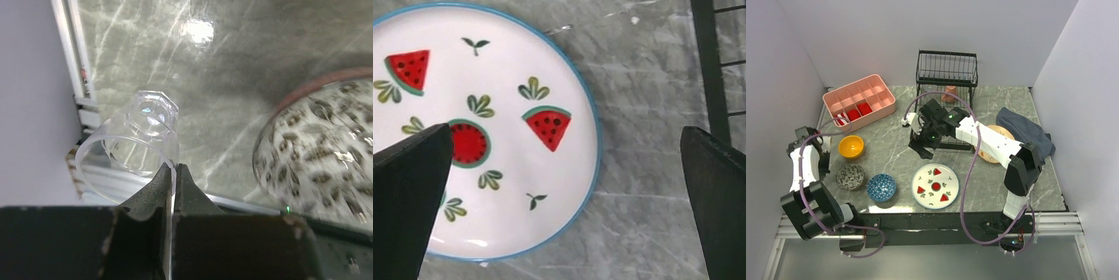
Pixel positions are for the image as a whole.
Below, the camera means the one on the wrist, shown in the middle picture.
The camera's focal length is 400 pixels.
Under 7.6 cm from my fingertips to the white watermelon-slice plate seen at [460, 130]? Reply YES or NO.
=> NO.
